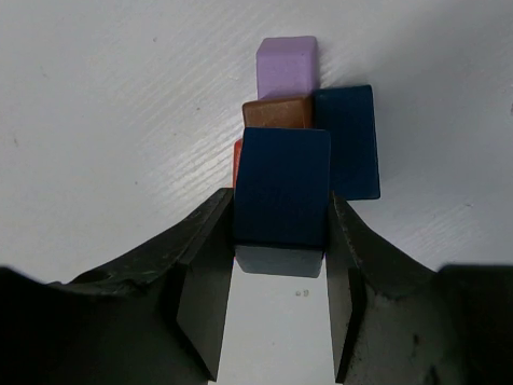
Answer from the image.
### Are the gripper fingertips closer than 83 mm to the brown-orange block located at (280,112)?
yes

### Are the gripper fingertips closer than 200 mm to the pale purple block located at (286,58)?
yes

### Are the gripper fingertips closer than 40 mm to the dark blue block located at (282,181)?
yes

